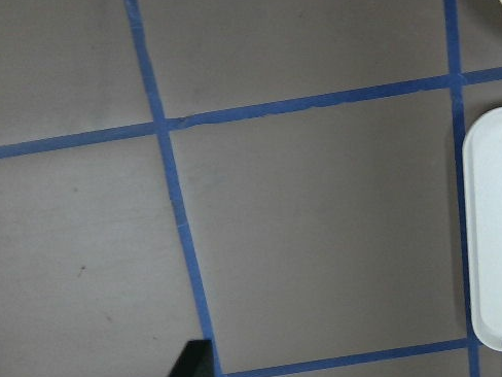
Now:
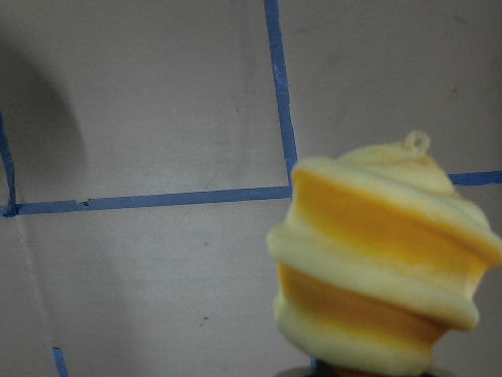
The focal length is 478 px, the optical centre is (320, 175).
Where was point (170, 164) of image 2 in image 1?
[28, 109]
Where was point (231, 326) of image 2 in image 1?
[112, 272]
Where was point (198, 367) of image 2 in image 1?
[81, 320]
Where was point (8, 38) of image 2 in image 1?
out of view
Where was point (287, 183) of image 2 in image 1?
[151, 119]
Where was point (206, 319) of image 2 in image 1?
[84, 269]
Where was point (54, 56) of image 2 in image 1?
out of view
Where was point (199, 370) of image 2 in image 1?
[83, 323]
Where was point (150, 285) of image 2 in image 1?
[22, 240]
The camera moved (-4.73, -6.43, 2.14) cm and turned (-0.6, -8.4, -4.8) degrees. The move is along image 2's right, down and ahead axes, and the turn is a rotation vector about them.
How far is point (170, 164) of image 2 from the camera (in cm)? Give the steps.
Same point in image 1: (28, 109)
Lens distortion: small
Without the rotation = (28, 109) rotated by (0.6, 8.4, 4.8) degrees = (123, 89)
Parallax in y = 89 - 164 = -75 px
Pixels from centre = 89 - 175 = -86 px
Depth = (focal length * move down - pixels from centre * move ahead) / parallax = (478 * (-6.43) - (-86) * 2.14) / (-75) = (-3073.54 - (-184.04)) / (-75) = -2889.5 / (-75) = 38.5 cm
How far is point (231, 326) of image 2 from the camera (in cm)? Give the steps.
Same point in image 1: (112, 272)
Lens distortion: small
Without the rotation = (112, 272) rotated by (0.6, 8.4, 4.8) degrees = (184, 248)
Parallax in y = 248 - 326 = -78 px
Pixels from centre = 248 - 175 = 73 px
Depth = (focal length * move down - pixels from centre * move ahead) / parallax = (478 * (-6.43) - 73 * 2.14) / (-78) = (-3073.54 - 156.22) / (-78) = -3229.76 / (-78) = 41.4 cm
